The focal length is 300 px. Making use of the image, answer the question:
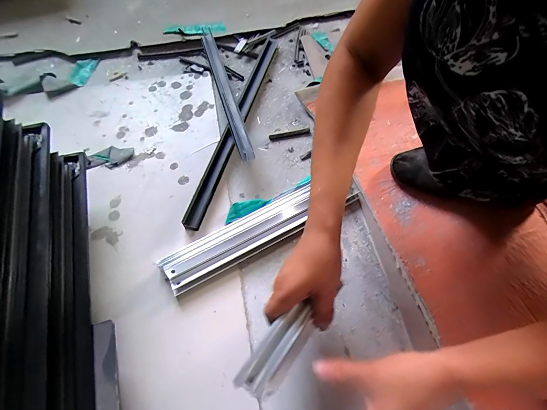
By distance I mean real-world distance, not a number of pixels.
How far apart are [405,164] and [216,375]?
1.415ft

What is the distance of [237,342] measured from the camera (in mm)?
427

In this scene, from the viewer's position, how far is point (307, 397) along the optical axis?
39.0 cm

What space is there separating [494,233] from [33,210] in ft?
2.160

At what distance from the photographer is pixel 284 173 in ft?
1.819

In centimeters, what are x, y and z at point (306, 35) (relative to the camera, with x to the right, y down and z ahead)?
(7.7, -39.7, 70.8)

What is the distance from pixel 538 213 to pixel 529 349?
13.86 inches

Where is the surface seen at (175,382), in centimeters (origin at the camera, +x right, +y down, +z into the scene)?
(-13.0, 23.4, 39.9)

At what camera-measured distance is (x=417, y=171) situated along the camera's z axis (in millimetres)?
498

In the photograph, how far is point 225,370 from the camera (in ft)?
1.330

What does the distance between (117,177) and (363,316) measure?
477 millimetres

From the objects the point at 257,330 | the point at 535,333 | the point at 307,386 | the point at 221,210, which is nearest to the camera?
the point at 535,333

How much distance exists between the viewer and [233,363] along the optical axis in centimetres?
41.1

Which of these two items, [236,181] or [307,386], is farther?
[236,181]

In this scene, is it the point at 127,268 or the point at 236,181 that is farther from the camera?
the point at 236,181

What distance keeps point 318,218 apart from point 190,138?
0.357m

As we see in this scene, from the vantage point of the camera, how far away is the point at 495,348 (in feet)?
0.875

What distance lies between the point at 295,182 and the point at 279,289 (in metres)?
0.245

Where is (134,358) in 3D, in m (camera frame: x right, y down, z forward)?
(-0.186, 0.207, 0.405)

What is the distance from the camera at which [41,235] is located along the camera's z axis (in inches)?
14.38

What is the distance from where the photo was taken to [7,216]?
0.336 metres

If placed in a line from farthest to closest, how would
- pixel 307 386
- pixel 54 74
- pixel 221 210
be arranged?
pixel 54 74 → pixel 221 210 → pixel 307 386

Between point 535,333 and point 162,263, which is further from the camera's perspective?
point 162,263
